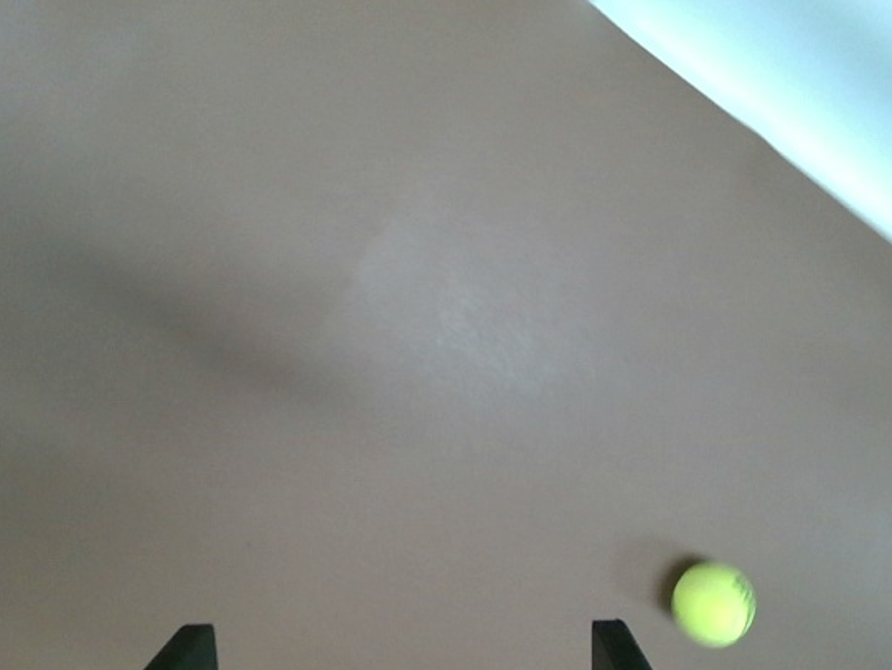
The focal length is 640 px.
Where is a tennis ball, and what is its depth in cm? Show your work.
Pixel: (713, 601)
Endpoints: (685, 632), (743, 574)
Span in the image = sqrt((743 - 685)^2 + (632 - 574)^2) = 82 px
True span ≈ 7.0 cm
Depth = focal length * true span / span in the image = 640 * 7.0 / 82 = 54.6 cm
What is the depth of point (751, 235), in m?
0.542
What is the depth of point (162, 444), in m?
0.497
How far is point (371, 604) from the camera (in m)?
0.545
